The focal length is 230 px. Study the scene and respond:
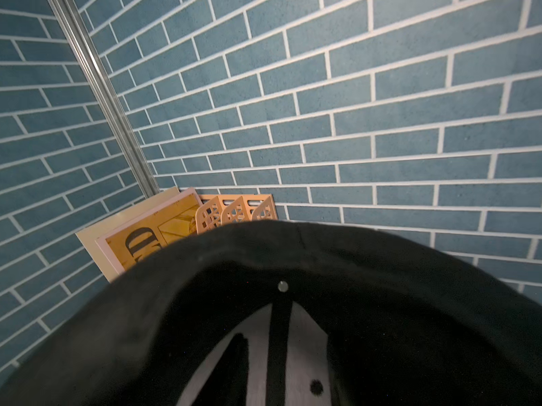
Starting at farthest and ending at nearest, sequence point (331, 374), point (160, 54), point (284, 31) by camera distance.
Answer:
point (160, 54), point (284, 31), point (331, 374)

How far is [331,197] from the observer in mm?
449

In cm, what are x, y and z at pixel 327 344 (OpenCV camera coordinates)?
(2.2, 5.0, 8.4)

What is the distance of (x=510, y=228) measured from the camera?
32.3 cm

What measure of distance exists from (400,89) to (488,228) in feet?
0.80

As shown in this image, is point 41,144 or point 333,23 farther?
point 41,144

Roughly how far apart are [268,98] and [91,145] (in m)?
0.48

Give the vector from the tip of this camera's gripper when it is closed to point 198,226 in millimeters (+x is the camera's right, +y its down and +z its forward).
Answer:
(-177, 1, 461)

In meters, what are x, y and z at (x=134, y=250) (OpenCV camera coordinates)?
(-0.279, 0.092, 0.481)

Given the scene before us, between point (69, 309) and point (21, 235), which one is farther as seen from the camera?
point (69, 309)

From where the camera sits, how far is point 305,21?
13.49 inches

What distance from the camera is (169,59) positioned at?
488 millimetres

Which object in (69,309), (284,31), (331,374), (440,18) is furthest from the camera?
(69,309)

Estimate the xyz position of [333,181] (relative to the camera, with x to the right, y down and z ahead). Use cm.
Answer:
(12.0, -3.8, 43.1)

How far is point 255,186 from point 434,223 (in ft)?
1.17

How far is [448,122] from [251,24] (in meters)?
0.33

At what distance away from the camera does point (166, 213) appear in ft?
1.77

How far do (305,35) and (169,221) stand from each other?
44.3 cm

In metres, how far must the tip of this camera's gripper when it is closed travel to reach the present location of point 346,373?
0.03

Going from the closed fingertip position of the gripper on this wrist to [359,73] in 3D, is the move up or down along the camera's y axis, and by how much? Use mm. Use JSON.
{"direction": "up", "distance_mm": 232}

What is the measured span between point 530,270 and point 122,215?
2.623ft

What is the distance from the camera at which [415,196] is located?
371 mm

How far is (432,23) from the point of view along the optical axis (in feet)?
0.91

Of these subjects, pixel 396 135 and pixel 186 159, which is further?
pixel 186 159

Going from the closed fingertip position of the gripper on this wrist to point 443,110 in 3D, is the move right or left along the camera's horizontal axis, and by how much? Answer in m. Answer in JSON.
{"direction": "right", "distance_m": 0.233}

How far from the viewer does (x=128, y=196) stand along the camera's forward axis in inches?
26.35

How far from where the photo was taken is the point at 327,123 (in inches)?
15.33
